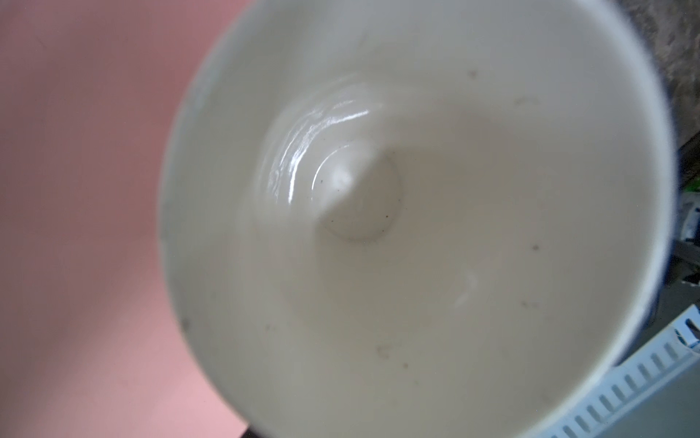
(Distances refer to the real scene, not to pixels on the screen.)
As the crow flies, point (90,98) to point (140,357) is 0.137 metres.
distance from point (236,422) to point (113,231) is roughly 0.134 metres
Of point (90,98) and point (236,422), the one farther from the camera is point (236,422).
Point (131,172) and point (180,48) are 0.065 metres apart.
